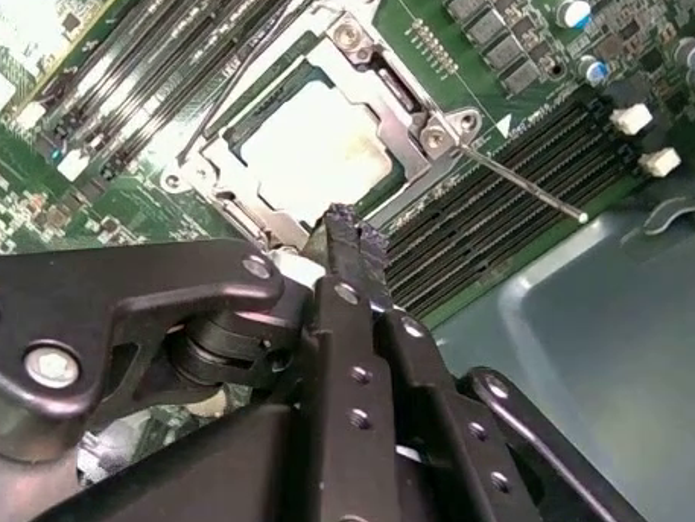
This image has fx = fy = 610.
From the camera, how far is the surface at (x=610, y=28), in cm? 20.8
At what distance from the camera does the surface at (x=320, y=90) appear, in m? 0.204
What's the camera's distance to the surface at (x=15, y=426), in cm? 6.2
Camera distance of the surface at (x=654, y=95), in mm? 219
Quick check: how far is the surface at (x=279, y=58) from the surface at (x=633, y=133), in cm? 11.8
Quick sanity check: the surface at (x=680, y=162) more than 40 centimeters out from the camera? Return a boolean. False
